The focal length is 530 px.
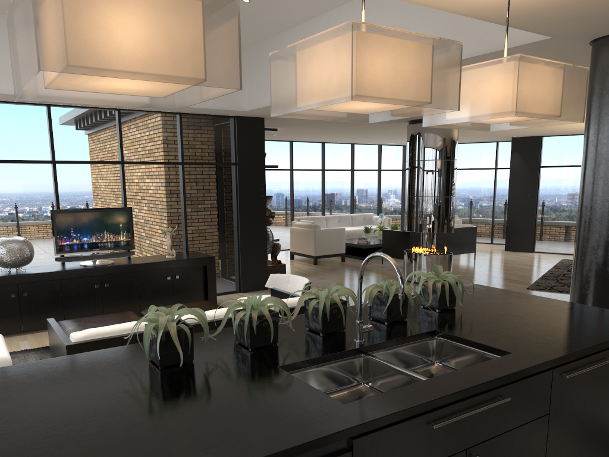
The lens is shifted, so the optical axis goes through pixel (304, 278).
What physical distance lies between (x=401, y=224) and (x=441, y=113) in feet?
43.7

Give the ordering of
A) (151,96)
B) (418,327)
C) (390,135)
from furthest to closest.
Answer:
(390,135) > (418,327) > (151,96)

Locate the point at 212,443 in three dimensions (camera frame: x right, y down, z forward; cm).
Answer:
(-25, 45, 145)

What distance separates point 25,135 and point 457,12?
5.55 meters

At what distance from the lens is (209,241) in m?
8.09

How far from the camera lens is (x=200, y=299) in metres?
7.38

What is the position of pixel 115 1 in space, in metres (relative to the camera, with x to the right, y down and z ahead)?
(-0.48, -0.70, 1.32)

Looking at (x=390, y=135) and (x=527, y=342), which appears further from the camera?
(x=390, y=135)

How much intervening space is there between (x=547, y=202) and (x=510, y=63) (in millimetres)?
11296

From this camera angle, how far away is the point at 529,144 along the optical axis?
12344mm

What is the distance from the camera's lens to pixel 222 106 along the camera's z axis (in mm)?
7192

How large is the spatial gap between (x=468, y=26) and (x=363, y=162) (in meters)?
10.4

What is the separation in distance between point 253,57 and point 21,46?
6.10 metres

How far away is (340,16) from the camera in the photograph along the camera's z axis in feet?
18.0

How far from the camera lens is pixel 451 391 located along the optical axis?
1785mm

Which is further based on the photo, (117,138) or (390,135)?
(390,135)

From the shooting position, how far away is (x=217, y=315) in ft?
13.1

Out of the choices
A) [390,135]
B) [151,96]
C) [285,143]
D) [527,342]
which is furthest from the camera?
[285,143]

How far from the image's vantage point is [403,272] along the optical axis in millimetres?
9335

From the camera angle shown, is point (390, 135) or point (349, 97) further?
point (390, 135)

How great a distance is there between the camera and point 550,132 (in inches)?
444

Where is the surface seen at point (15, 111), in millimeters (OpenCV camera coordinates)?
(-3536, -2043, 6416)

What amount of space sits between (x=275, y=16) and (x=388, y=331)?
4.88 metres
